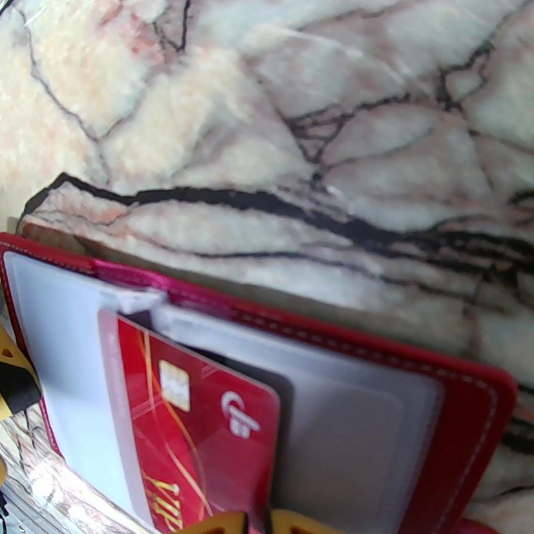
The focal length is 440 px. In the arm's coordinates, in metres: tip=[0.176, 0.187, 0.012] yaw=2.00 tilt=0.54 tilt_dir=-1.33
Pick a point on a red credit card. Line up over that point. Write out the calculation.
Red credit card: pixel (204, 422)
Where the gripper would land: (272, 491)
Offset right in the image ≈ -0.018 m
Offset up in the image ≈ 0.014 m
Image right, in the arm's axes = (cos(yaw), sin(yaw)) = (cos(2.00), sin(2.00)) = (-0.416, 0.909)
Image up, in the arm's axes = (-sin(yaw), cos(yaw)) = (-0.909, -0.416)
Move = offset right × image right + offset up × image up = -0.018 × (-0.416, 0.909) + 0.014 × (-0.909, -0.416) = (-0.005, -0.022) m
Goal = tip + move = (0.176, 0.187) + (-0.005, -0.022) = (0.171, 0.165) m
Distance to move = √((-0.005)² + (-0.022)²) = 0.023 m
Lined up to begin with (within 0.02 m)? 0.023 ≥ 0.02, so no
